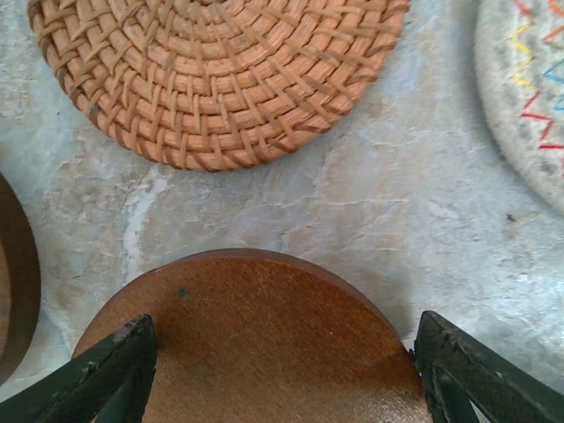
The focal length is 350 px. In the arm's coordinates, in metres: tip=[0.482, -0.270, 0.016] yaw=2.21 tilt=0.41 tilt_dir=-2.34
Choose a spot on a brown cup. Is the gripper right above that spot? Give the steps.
Brown cup: pixel (256, 357)
Spot straight below the gripper: (285, 332)
Gap right in the image ≈ -0.008 m
Gap up in the image ≈ -0.006 m
Image right, in the arm's axes = (cos(yaw), sin(yaw)) = (cos(2.21), sin(2.21)) = (-0.597, 0.803)
Image up, in the arm's axes = (-sin(yaw), cos(yaw)) = (-0.803, -0.597)
Move = gap right × image right + gap up × image up = -0.008 × (-0.597, 0.803) + (-0.006) × (-0.803, -0.597) = (0.010, -0.003) m
Target = tip + move = (0.482, -0.270) + (0.010, -0.003) = (0.492, -0.273) m
Length of the move = √(0.010² + (-0.003)²) = 0.010 m
Lined up (within 0.02 m)? 0.010 < 0.02, so yes
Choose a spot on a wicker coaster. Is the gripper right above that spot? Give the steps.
Wicker coaster: pixel (216, 70)
Spot straight below the gripper: (285, 332)
Gap right in the image ≈ -0.018 m
Gap up in the image ≈ 0.072 m
Image right, in the arm's axes = (cos(yaw), sin(yaw)) = (cos(2.21), sin(2.21)) = (-0.597, 0.803)
Image up, in the arm's axes = (-sin(yaw), cos(yaw)) = (-0.803, -0.597)
Move = gap right × image right + gap up × image up = -0.018 × (-0.597, 0.803) + 0.072 × (-0.803, -0.597) = (-0.047, -0.057) m
Target = tip + move = (0.482, -0.270) + (-0.047, -0.057) = (0.435, -0.327) m
Length of the move = √((-0.047)² + (-0.057)²) = 0.074 m
Lined up (within 0.02 m)? 0.074 ≥ 0.02, so no
